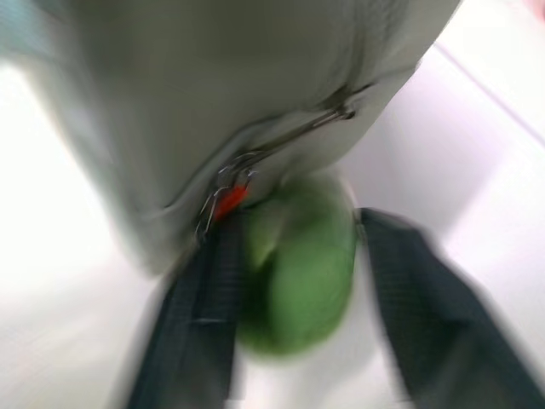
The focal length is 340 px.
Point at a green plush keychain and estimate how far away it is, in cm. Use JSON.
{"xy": [301, 230], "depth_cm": 8.4}
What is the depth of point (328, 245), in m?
0.084
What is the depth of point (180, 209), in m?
0.076
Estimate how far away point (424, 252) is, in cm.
7.2
